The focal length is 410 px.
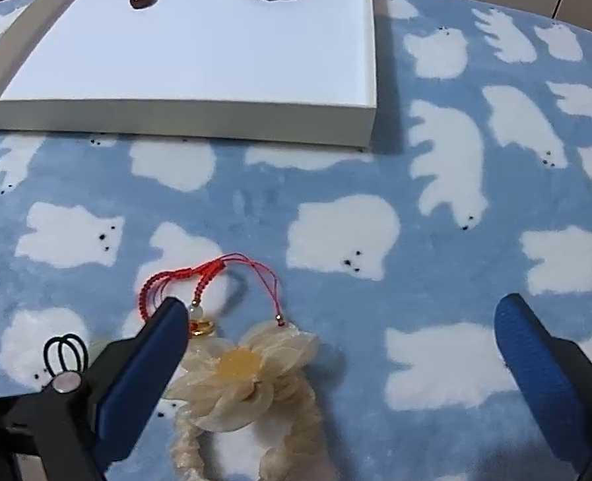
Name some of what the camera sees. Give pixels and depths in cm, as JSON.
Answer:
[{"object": "scrunchie", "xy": [247, 410], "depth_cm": 14.5}]

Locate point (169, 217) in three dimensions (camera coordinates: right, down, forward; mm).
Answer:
(-70, -11, 219)

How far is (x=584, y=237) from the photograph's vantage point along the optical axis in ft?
0.659

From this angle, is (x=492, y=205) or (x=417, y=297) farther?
(x=492, y=205)

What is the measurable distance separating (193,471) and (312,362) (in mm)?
74

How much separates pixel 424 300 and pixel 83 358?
17.4 cm

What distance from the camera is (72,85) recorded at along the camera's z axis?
273 millimetres

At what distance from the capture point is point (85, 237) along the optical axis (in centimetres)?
21.3

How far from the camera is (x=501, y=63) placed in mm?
271

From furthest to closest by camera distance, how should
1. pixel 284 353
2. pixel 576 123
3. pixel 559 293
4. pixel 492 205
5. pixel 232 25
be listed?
pixel 232 25, pixel 576 123, pixel 492 205, pixel 559 293, pixel 284 353

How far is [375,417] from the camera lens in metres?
0.169

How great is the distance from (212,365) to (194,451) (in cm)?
4.0

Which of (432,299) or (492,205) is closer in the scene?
(432,299)

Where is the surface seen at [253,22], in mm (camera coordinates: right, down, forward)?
(-39, -177, 299)

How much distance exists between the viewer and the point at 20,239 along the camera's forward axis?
21.2 centimetres

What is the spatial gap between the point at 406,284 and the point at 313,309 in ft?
0.158

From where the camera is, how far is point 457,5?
0.314 metres

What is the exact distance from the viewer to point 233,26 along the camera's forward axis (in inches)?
11.69
